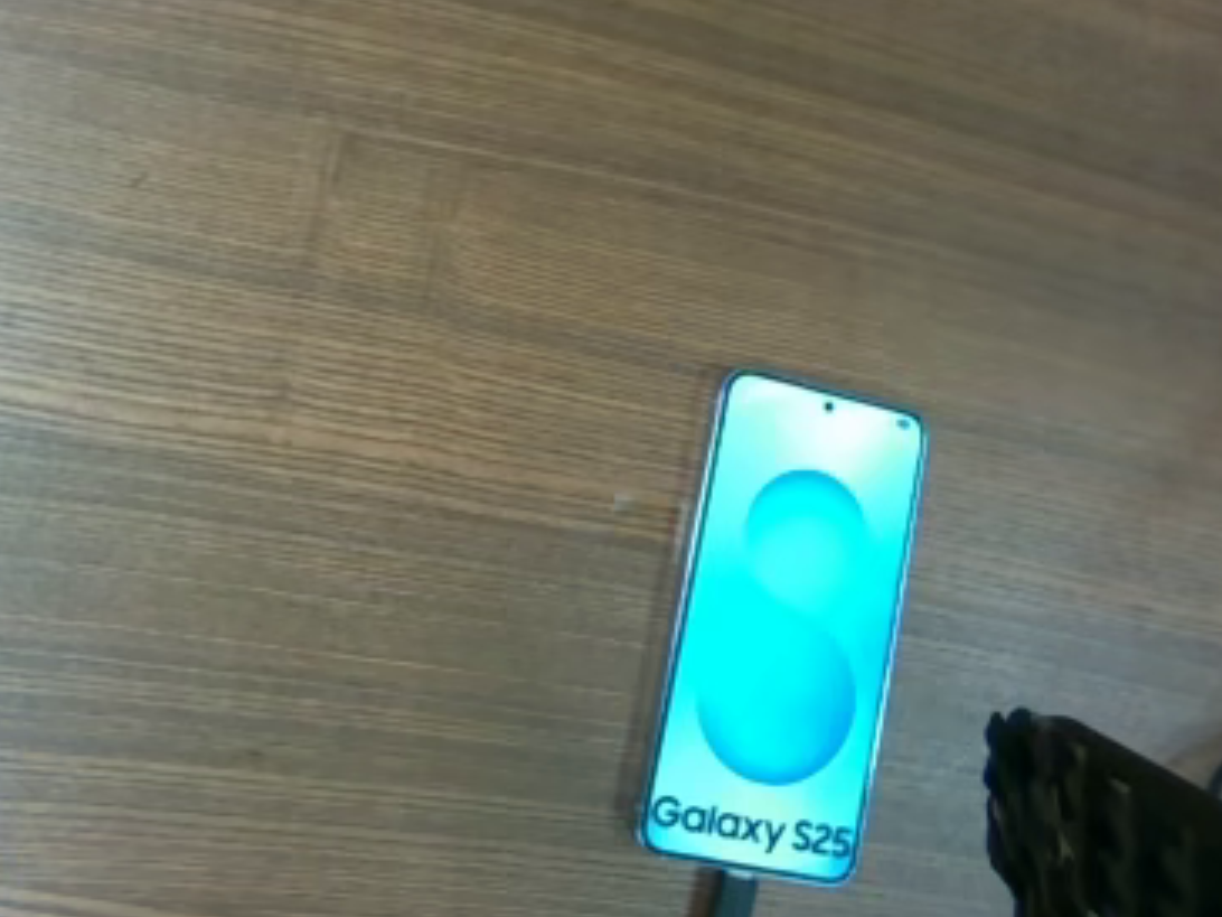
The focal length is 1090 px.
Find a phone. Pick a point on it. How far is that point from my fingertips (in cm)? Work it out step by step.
Where the fingertips would meet: at (498, 764), depth ≈ 9.5 cm
Phone: at (800, 532), depth ≈ 33.4 cm
Forward = object depth − fingertip depth = 33.4 − 9.5 = 23.9 cm
Right of the fingertips ≈ 9.0 cm
Down from the fingertips ≈ 1.3 cm
Total distance = √(forward² + right² + down²) = √(23.9² + 9.0² + 1.3²) = 25.6 cm
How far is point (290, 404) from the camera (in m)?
0.31
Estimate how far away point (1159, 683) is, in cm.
36.6
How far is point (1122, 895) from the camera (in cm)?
8.2
